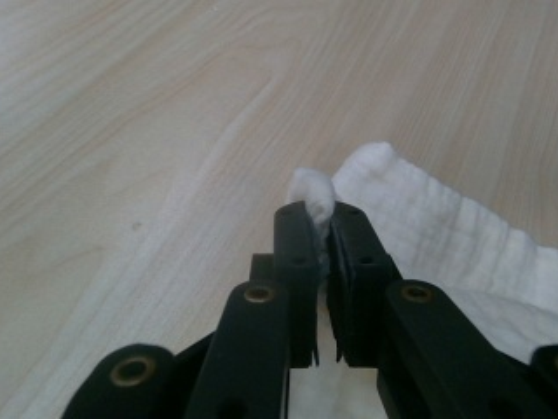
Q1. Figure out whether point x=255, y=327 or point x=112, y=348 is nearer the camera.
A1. point x=255, y=327

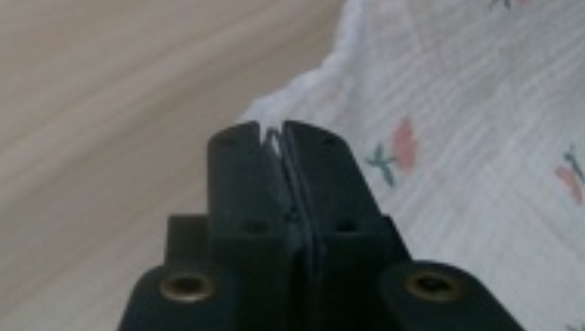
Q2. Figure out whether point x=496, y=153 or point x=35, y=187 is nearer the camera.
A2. point x=35, y=187

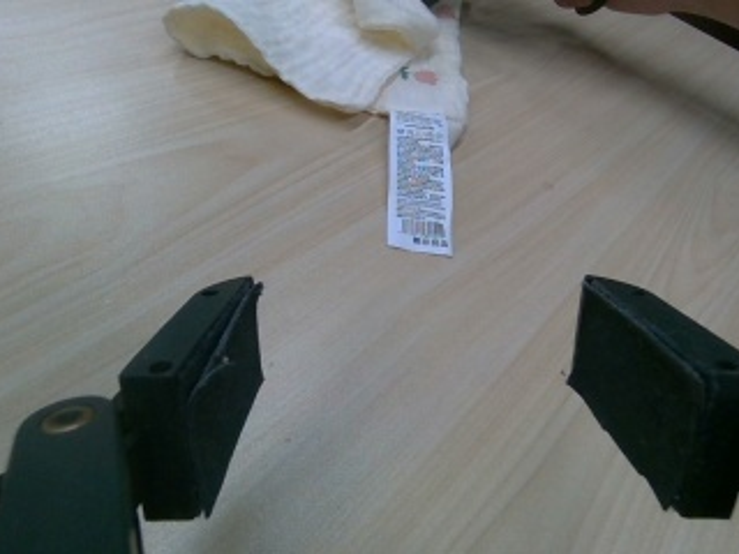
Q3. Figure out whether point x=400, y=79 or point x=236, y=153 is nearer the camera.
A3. point x=236, y=153

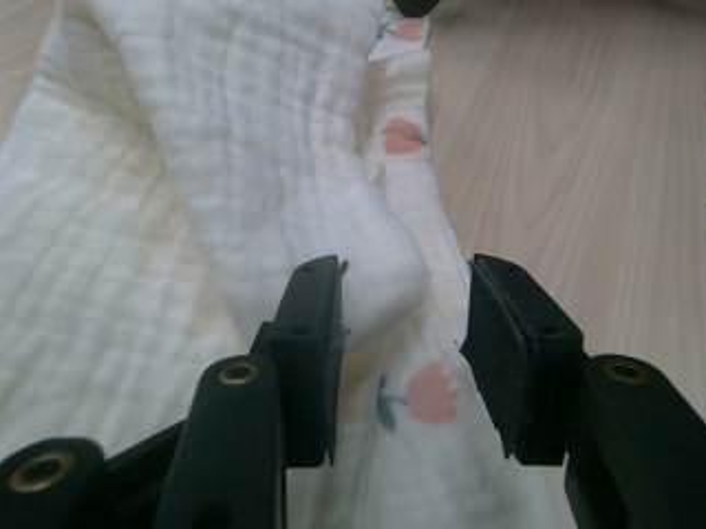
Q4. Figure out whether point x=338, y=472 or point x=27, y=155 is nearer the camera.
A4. point x=338, y=472

